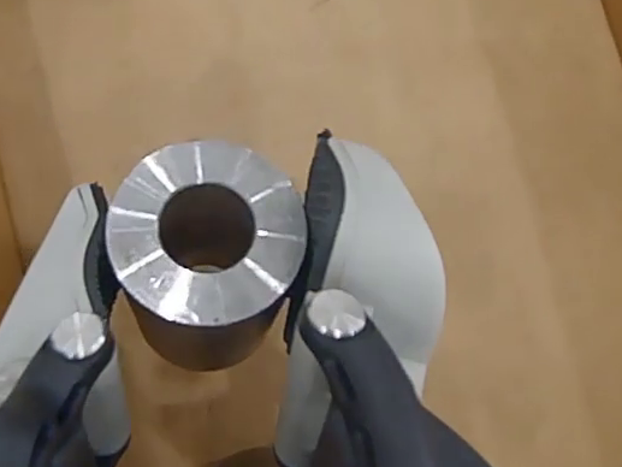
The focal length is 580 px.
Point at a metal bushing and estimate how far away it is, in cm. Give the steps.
Pixel: (190, 301)
Endpoints: (110, 204), (285, 294)
Size in pixels = √((285 − 110)² + (294 − 204)²) = 197 px
Physical size ≈ 3.7 cm
Depth = focal length × physical size / size in pixels = 580 × 3.7 / 197 = 10.9 cm
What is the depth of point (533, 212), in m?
0.175
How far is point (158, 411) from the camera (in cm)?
16.7
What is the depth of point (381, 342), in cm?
8.5
